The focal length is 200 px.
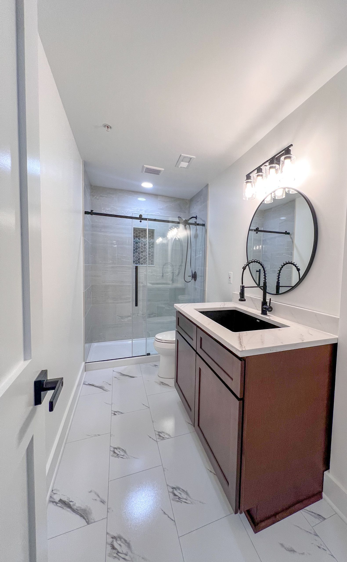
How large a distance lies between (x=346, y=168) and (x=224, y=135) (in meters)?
0.97

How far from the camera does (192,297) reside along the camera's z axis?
9.55ft

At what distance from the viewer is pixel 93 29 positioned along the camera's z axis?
38.1 inches

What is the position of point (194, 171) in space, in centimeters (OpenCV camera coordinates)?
(24, -124, 230)

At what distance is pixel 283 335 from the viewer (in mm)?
1087

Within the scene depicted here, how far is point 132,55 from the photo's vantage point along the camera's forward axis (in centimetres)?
108

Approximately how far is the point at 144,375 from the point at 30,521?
6.10 feet

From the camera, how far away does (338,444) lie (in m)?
1.07

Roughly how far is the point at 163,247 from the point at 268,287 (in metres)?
1.47

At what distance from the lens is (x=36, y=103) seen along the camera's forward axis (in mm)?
549

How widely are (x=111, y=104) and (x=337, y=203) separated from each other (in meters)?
1.56

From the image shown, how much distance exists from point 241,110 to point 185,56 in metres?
0.51

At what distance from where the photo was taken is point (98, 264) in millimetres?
3010

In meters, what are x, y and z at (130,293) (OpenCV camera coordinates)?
(-0.67, 0.19, 3.19)

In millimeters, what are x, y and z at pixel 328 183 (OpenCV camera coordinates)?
(893, -564, 1176)

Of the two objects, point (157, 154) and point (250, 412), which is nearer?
point (250, 412)

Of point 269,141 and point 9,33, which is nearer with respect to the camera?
point 9,33

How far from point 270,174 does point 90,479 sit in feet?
7.57

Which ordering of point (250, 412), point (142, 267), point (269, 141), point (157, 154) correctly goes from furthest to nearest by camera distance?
point (142, 267) > point (157, 154) > point (269, 141) > point (250, 412)

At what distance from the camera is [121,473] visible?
1.21 meters

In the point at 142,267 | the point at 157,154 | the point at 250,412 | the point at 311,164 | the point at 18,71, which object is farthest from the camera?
the point at 142,267

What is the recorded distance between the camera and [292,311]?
1378mm

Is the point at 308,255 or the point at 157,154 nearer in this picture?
the point at 308,255
